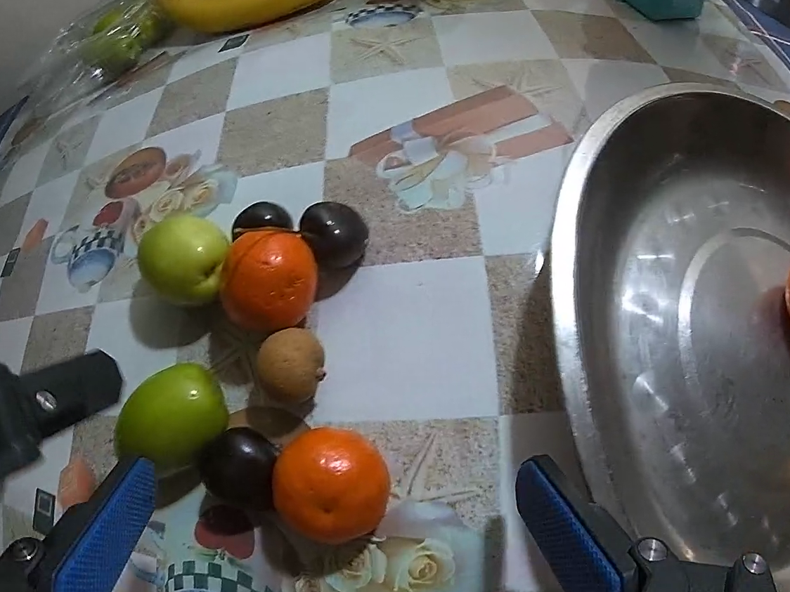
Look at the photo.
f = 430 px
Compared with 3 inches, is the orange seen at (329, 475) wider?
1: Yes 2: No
2
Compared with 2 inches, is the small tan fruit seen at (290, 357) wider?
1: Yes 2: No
2
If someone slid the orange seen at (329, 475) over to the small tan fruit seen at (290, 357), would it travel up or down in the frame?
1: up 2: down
1
